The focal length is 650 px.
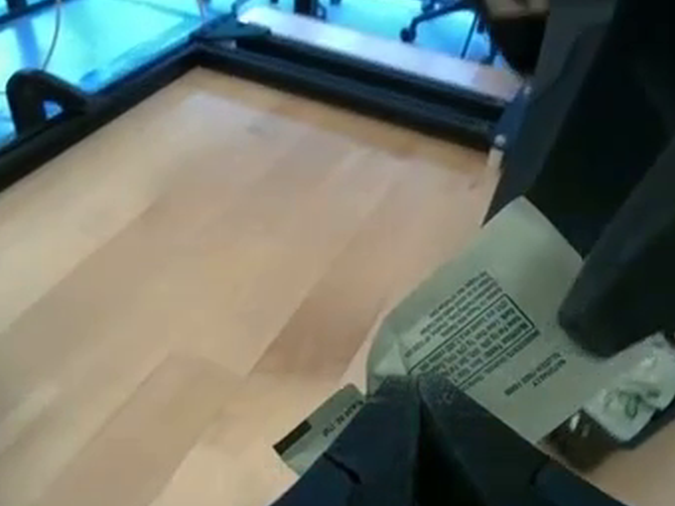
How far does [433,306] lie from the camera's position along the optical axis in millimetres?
110

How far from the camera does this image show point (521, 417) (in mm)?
109

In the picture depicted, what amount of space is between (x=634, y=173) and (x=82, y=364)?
1.035ft

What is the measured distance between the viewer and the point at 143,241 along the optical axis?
0.446 meters

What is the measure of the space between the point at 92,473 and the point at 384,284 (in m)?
0.215

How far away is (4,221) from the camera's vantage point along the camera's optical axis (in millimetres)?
448

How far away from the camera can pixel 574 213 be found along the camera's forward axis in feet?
0.396

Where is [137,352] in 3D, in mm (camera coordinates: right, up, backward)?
(-116, -58, -369)

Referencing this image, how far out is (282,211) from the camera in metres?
0.488

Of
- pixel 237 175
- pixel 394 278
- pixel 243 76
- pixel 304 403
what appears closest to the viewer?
pixel 304 403

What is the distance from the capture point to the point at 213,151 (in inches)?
21.39

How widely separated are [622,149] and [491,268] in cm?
4.0

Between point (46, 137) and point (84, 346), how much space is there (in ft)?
0.718

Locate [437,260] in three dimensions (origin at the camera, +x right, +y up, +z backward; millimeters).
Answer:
(71, -6, -456)

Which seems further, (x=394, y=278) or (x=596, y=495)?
(x=394, y=278)

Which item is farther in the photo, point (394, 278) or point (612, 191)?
point (394, 278)

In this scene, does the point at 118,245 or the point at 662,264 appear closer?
the point at 662,264

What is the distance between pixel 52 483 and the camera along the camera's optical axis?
11.80 inches

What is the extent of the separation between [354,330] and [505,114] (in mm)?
292

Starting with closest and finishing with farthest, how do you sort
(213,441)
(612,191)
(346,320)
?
(612,191) < (213,441) < (346,320)

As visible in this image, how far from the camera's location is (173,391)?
34.8cm

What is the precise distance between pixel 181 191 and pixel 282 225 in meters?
0.086

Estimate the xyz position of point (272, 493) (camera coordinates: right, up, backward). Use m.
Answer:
(-0.032, -0.117, -0.307)
